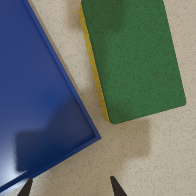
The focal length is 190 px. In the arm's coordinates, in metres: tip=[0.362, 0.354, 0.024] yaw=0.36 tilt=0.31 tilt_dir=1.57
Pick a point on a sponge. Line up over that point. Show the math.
Sponge: pixel (131, 58)
Where the gripper would land: (69, 167)
Offset right in the picture ≈ 0.054 m
Offset up in the picture ≈ 0.098 m
Picture right, in the arm's axes = (cos(yaw), sin(yaw)) = (cos(0.36), sin(0.36)) = (0.936, 0.352)
Picture up, in the arm's axes = (-sin(yaw), cos(yaw)) = (-0.352, 0.936)
Move = offset right * picture right + offset up * picture up = 0.054 * (0.936, 0.352) + 0.098 * (-0.352, 0.936) = (0.016, 0.111) m
Goal = tip + move = (0.362, 0.354) + (0.016, 0.111) = (0.378, 0.465) m
Length of the move = sqrt(0.016^2 + 0.111^2) = 0.112 m
Lined up to begin with (within 0.02 m)? 0.112 >= 0.02, so no
